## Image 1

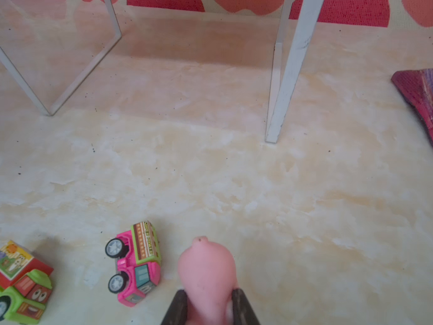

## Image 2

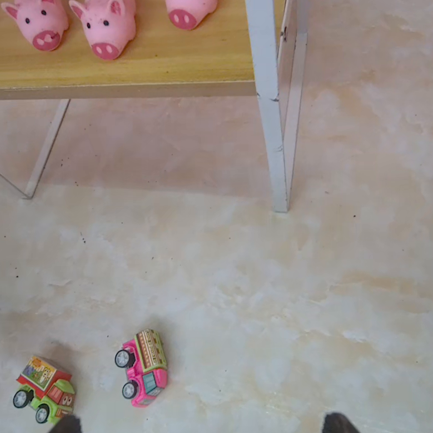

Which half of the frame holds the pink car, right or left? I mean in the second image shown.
left
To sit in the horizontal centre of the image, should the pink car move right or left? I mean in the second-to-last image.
right
